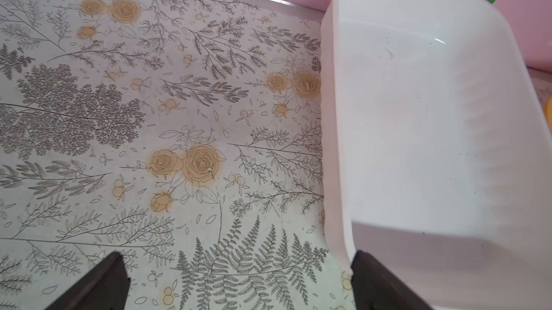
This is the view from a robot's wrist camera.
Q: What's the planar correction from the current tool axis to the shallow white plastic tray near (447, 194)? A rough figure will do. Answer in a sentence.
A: Shift 25 centimetres to the right and 11 centimetres down.
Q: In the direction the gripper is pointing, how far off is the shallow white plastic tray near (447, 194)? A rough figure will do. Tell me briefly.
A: 16 centimetres more.
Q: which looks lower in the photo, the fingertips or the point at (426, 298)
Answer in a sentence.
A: The point at (426, 298) is lower in the photo.
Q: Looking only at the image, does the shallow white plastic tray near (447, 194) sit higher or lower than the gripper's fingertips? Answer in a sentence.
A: The shallow white plastic tray near (447, 194) is higher in the image.
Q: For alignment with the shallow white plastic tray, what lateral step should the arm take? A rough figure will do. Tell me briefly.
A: Roughly 25 centimetres to the right.
